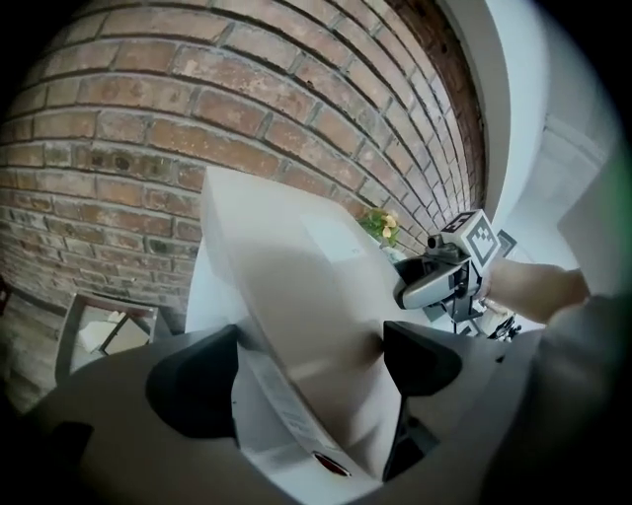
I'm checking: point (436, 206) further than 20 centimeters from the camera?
yep

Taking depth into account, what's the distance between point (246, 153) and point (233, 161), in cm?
about 2.5 centimeters

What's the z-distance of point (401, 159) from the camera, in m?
about 0.308 meters

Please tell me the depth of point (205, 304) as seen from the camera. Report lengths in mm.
about 121 millimeters

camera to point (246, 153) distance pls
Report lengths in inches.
about 8.2 inches

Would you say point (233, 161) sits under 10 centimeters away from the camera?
nope

